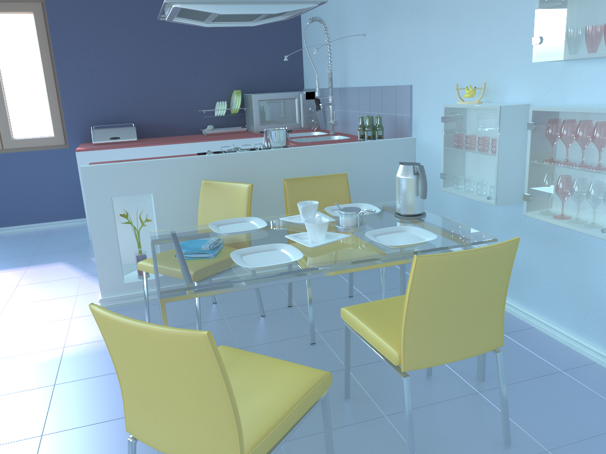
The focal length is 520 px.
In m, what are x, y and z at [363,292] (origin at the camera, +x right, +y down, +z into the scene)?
(0.34, 0.37, 2.98)

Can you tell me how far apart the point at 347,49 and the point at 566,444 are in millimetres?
3267

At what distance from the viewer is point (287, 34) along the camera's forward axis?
16.6 feet

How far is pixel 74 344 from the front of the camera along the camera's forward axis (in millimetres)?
2526

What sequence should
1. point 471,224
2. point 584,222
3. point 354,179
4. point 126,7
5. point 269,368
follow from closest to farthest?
point 269,368 < point 584,222 < point 471,224 < point 354,179 < point 126,7

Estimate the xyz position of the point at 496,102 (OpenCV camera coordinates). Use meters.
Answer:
(0.94, -0.60, 2.53)

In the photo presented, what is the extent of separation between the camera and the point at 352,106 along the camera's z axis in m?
4.14

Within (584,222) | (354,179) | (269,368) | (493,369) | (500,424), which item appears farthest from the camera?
(354,179)

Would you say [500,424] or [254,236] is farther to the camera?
[254,236]

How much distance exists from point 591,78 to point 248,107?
337cm

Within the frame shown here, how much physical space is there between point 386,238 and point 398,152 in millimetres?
1496

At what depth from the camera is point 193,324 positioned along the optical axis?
8.79 ft

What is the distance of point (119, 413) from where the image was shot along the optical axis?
196cm

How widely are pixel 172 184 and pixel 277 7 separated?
1128mm

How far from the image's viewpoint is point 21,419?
1.96 meters

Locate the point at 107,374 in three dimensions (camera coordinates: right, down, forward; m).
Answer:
(-0.84, 0.63, 2.24)

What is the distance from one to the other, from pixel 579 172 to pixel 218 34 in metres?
3.81

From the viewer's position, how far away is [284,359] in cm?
229

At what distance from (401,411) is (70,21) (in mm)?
4251

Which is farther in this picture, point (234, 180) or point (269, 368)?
point (234, 180)

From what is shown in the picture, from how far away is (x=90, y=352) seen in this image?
8.01ft

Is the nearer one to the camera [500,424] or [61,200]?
[500,424]

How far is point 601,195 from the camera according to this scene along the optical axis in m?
1.83
